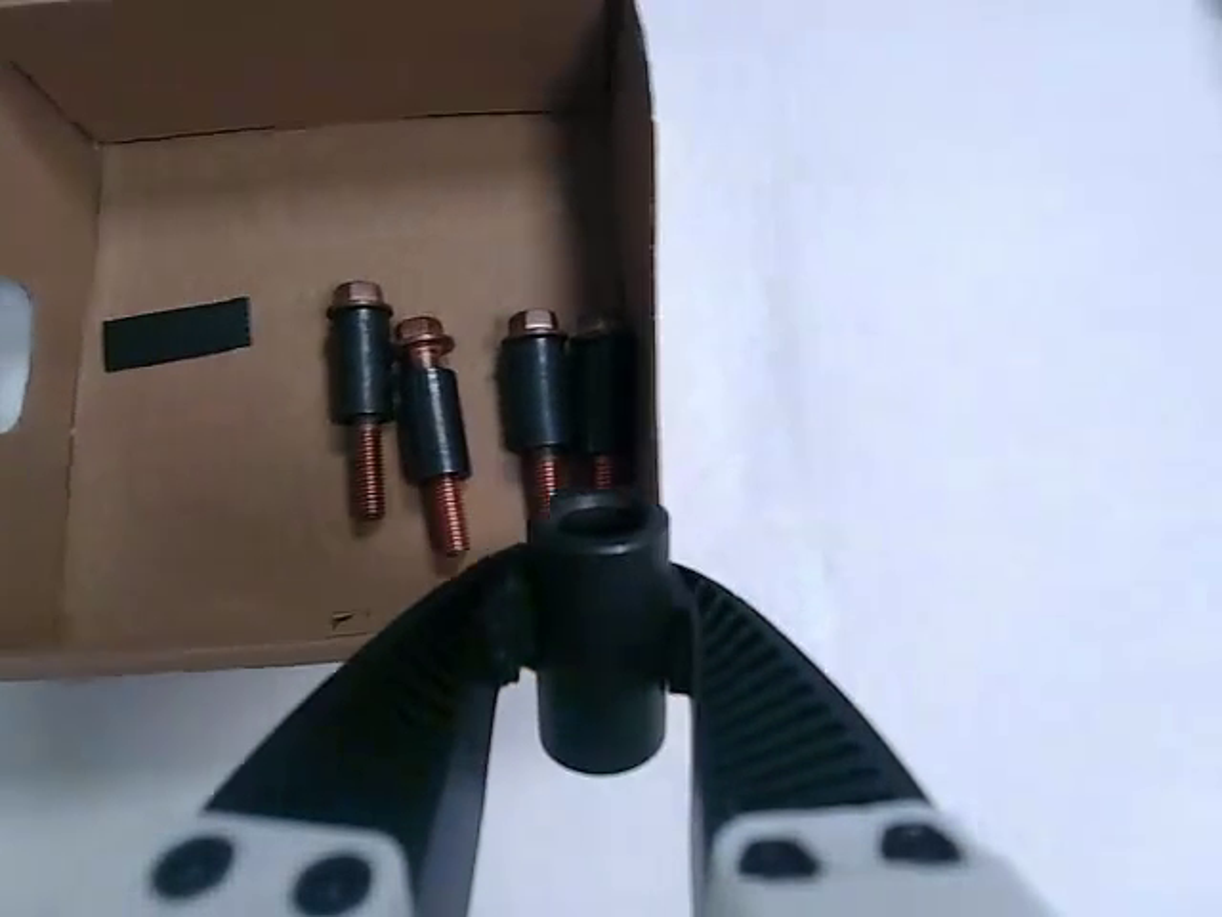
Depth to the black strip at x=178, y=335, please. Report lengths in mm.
It's 277 mm away.
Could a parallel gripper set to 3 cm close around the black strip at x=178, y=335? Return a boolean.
true
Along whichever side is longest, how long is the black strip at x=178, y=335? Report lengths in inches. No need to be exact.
It comes to about 2 in.
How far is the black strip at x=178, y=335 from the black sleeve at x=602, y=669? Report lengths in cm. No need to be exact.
Around 22 cm.
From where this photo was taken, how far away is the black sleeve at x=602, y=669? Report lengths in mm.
The black sleeve at x=602, y=669 sits about 126 mm away.
